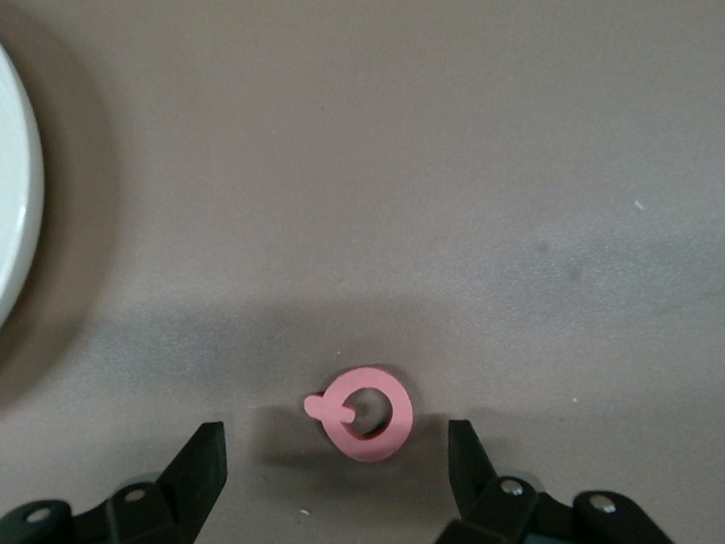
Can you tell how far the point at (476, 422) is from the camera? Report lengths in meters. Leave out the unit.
0.161
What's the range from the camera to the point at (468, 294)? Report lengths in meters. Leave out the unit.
0.165
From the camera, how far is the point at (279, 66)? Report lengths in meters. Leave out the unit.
0.179
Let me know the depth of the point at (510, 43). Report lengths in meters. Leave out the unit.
0.172
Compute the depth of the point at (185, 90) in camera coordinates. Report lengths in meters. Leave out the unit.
0.181
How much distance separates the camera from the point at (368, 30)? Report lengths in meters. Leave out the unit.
0.178
